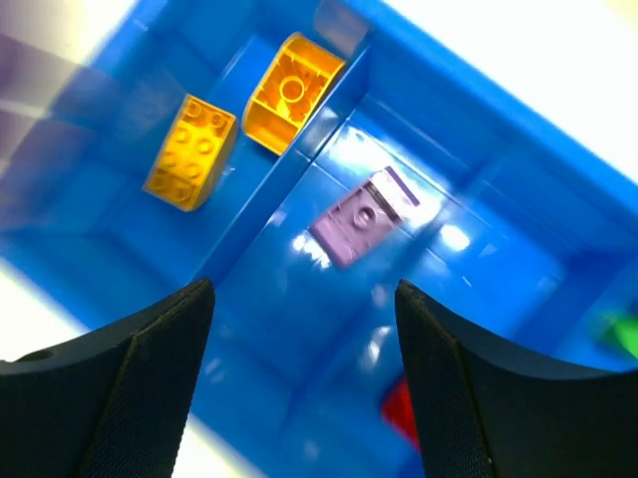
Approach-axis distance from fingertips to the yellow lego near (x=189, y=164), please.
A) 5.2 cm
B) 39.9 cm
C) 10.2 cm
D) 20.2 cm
C
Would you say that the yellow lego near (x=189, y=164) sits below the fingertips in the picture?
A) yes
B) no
B
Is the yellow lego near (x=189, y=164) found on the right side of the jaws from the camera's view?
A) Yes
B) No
B
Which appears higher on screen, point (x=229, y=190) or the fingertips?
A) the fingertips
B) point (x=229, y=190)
B
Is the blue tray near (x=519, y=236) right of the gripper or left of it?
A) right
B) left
A
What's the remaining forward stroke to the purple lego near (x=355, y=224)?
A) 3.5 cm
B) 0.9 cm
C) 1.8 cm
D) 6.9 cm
D
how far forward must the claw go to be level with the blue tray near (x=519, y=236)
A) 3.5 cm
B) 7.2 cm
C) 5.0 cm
B
